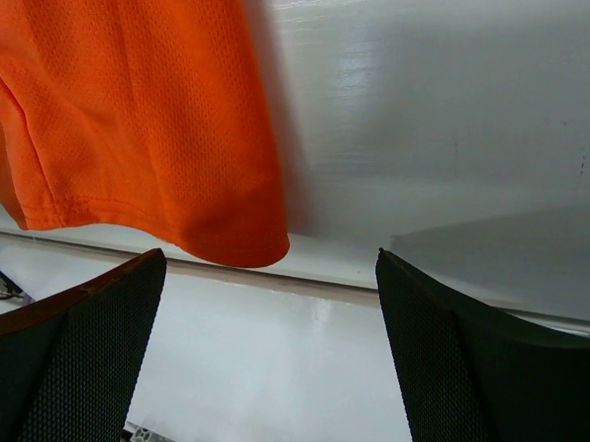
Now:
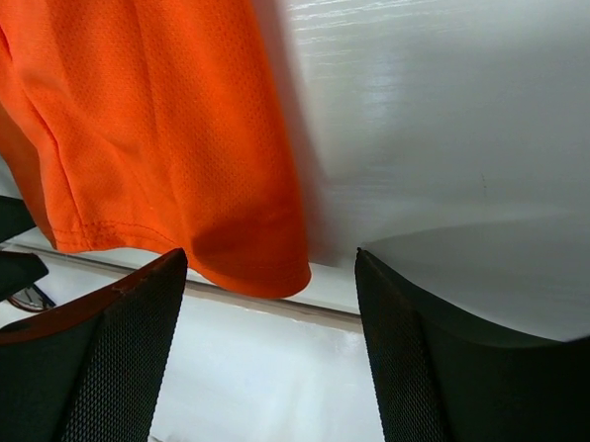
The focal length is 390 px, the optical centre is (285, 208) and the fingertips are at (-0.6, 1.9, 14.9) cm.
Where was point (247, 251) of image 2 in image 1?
[227, 221]
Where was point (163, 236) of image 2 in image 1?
[140, 210]
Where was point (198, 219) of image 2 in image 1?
[177, 189]
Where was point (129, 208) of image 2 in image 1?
[103, 182]
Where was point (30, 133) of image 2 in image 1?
out of view
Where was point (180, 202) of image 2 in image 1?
[158, 173]
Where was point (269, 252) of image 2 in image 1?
[248, 222]
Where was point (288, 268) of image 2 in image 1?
[267, 237]
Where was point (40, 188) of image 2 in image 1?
[5, 163]
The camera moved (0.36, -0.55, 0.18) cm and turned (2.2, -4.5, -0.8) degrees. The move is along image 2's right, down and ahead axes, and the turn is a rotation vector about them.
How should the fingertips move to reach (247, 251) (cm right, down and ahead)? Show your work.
Match in image 1: (227, 221)
Lens distortion: small
Without the rotation = (227, 221) rotated by (-2.2, 4.5, 0.8) degrees = (258, 235)
Parallax in y = 235 - 251 = -16 px
Pixels from centre = 235 - 208 = 27 px
Depth = (focal length * move down - pixels from centre * move ahead) / parallax = (390 * (-0.55) - 27 * 0.18) / (-16) = (-214.5 - 4.86) / (-16) = -219.36 / (-16) = 13.7 cm
Right of the camera = (x - centre x) * depth / focal length = (247 - 285) * 13.7 / 390 = -1.3 cm
Down from the camera = (y - centre y) * depth / focal length = (251 - 208) * 13.7 / 390 = 1.5 cm
From the fingertips = (right, down, depth) - fingertips = (-1.3, 1.5, 13.7) - (-0.6, 1.9, 14.9) = (-0.7, -0.4, -1.2) cm
Is that point where the fingertips would close? maybe
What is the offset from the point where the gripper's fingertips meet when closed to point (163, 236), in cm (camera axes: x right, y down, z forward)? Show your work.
Match in image 1: (140, 210)
Lens distortion: small
Without the rotation = (140, 210) rotated by (-2.2, 4.5, 0.8) degrees = (174, 223)
Parallax in y = 223 - 236 = -13 px
Pixels from centre = 223 - 208 = 15 px
Depth = (focal length * move down - pixels from centre * move ahead) / parallax = (390 * (-0.55) - 15 * 0.18) / (-13) = (-214.5 - 2.7) / (-13) = -217.2 / (-13) = 16.7 cm
Right of the camera = (x - centre x) * depth / focal length = (163 - 285) * 16.7 / 390 = -5.2 cm
Down from the camera = (y - centre y) * depth / focal length = (236 - 208) * 16.7 / 390 = 1.2 cm
From the fingertips = (right, down, depth) - fingertips = (-5.2, 1.2, 16.7) - (-0.6, 1.9, 14.9) = (-4.6, -0.7, 1.8) cm
Is that point where the fingertips would close? no
